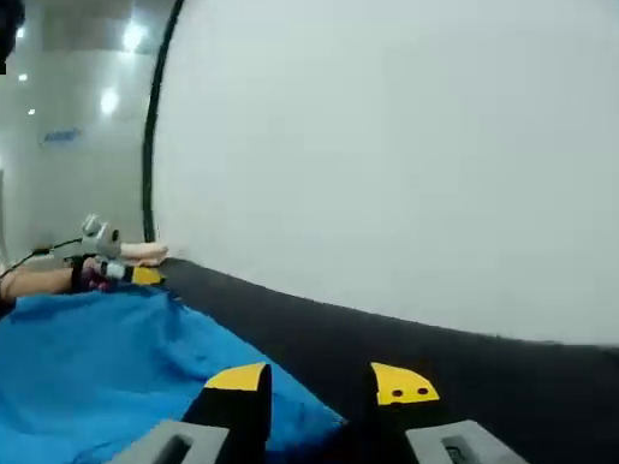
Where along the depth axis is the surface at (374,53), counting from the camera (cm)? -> 28.5 centimeters
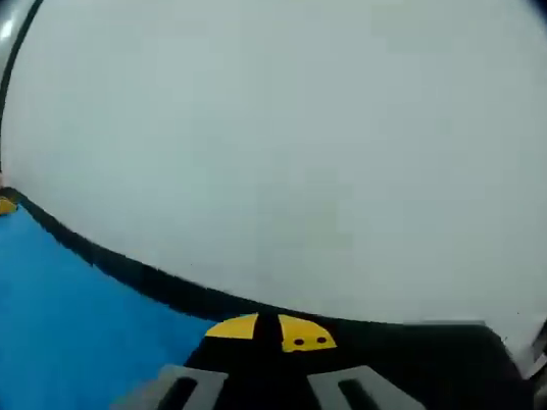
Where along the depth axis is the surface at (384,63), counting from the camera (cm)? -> 10.5 centimeters
